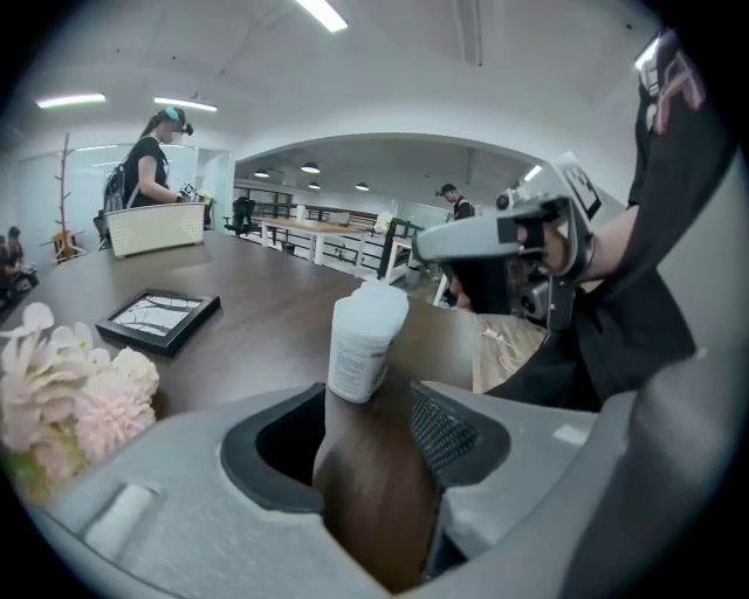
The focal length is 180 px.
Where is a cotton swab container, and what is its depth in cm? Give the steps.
Location: (361, 352)
Edge pixels: (331, 328), (388, 350)
Span in the image = √((388 − 331)² + (350 − 328)²) = 61 px
Actual span ≈ 3.9 cm
Distance from the camera = focal length × actual span ÷ span in the image = 180 × 3.9 ÷ 61 = 11.5 cm
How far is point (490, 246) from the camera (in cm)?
10.9
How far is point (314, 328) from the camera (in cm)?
21.6
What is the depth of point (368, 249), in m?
2.910
